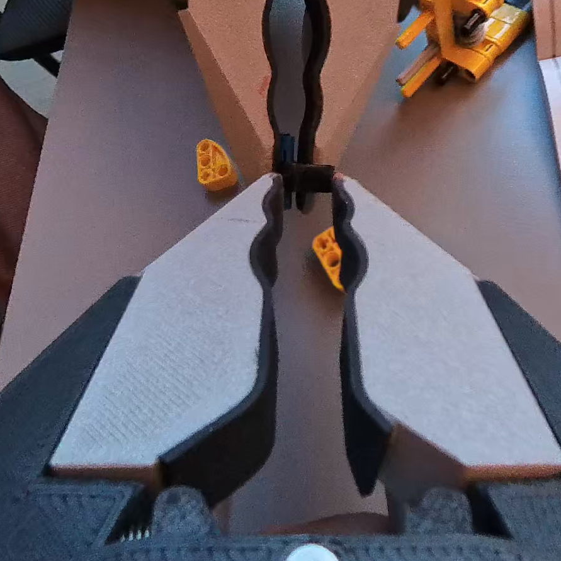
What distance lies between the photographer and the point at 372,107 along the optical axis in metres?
0.203

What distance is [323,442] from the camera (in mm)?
170

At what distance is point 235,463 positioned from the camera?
75 mm

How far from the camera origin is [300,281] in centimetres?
19.2

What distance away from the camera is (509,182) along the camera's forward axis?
0.559 ft

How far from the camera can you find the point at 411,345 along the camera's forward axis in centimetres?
8.2

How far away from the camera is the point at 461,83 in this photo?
190mm

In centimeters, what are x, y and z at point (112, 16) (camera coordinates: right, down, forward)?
(-10.0, -16.1, 29.7)

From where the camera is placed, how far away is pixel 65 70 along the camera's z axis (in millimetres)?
295

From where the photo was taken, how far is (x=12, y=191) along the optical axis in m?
0.295
